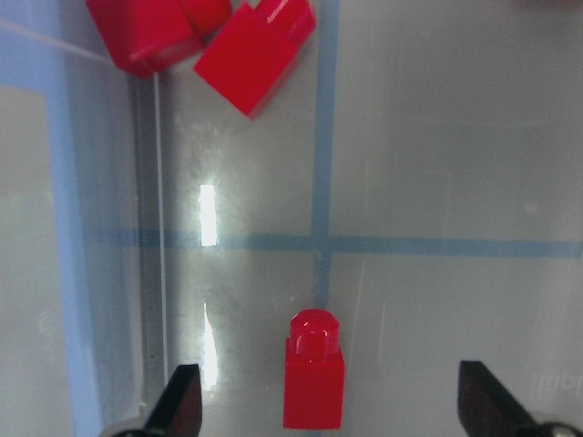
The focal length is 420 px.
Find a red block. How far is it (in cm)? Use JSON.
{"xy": [313, 385], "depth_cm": 24.8}
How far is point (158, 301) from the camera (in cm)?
26.7
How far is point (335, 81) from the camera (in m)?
0.24
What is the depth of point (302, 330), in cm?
25.0
